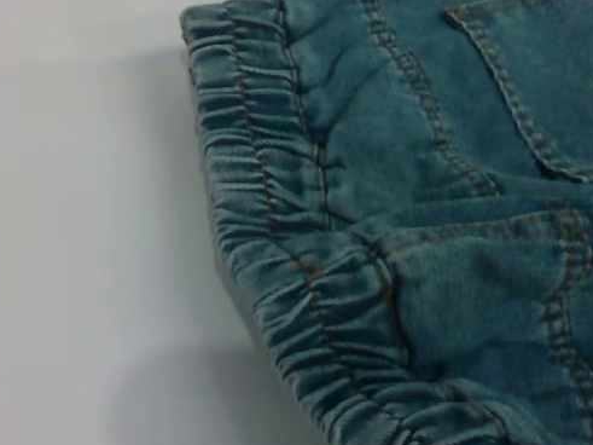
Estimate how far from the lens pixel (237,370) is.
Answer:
24.5 cm.
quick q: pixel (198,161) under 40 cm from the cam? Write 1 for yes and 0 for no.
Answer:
1
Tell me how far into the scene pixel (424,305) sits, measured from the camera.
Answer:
24.3 cm.
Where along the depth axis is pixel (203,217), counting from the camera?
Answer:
27.6 cm.
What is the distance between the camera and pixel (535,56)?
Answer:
32.7 cm.
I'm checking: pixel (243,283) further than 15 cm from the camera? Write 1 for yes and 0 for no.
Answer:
1
